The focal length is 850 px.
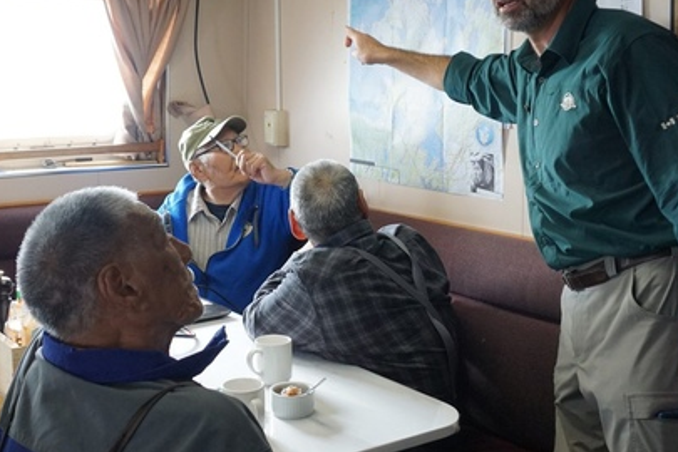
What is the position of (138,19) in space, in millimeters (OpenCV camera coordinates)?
(-1021, -1050, 4222)

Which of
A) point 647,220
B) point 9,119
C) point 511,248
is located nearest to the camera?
point 647,220

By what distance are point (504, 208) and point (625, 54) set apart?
3.72 ft

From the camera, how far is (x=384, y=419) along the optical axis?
6.21 ft

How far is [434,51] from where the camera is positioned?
10.9ft

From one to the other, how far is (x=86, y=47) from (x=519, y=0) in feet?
9.01

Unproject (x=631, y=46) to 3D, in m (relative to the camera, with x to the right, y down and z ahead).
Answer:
(0.70, -0.43, 2.09)

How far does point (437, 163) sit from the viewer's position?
3.42 metres

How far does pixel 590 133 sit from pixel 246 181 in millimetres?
1531

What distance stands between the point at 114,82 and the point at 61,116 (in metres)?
0.33

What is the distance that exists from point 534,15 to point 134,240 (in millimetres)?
1426

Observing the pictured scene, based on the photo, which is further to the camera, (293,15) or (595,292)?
(293,15)

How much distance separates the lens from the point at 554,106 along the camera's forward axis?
222 centimetres

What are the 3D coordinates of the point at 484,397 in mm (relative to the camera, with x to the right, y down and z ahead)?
(453, 537, 2744)

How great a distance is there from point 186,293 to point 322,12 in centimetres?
286

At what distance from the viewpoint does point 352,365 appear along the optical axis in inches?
88.0

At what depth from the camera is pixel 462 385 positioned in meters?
2.82

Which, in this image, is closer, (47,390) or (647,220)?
(47,390)

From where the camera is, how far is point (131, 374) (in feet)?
3.92

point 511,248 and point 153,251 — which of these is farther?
point 511,248

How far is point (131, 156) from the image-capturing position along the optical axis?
4439mm

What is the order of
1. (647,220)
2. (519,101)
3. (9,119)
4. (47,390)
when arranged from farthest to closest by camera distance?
(9,119)
(519,101)
(647,220)
(47,390)

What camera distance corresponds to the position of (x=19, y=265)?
1.27 m
